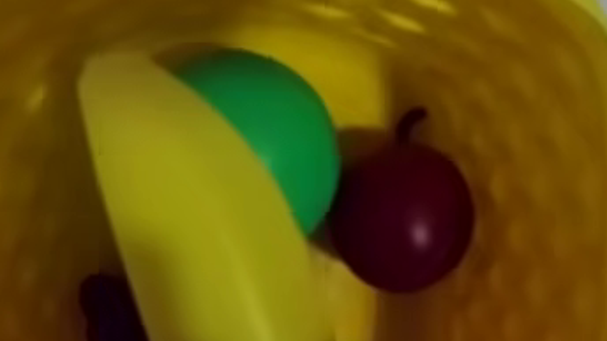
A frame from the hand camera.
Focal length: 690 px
At what distance from the camera does point (30, 108) appear?
A. 30.1 inches
B. 7.5 inches
C. 15.0 inches
B. 7.5 inches

How far off is the small red fruit at (403, 214) from whoever took this picture?
A. 8.6 inches
B. 2.3 inches
C. 4.4 inches
A. 8.6 inches

Need depth of point (516, 131) from the camera.
A. 33.5 inches
B. 16.0 inches
C. 7.7 inches
D. 3.7 inches
C. 7.7 inches

distance camera point (110, 338)
A. 18.2 inches
B. 8.7 inches
B. 8.7 inches

does point (542, 87) sit closer to the lens than point (431, 212) does
A. No
B. Yes
B. Yes

What's the range from the camera to point (392, 251)?
A. 5.8 inches
B. 3.9 inches
C. 8.6 inches
C. 8.6 inches

What distance separates point (524, 75) from the camera?
A. 4.8 inches
B. 7.1 inches
B. 7.1 inches

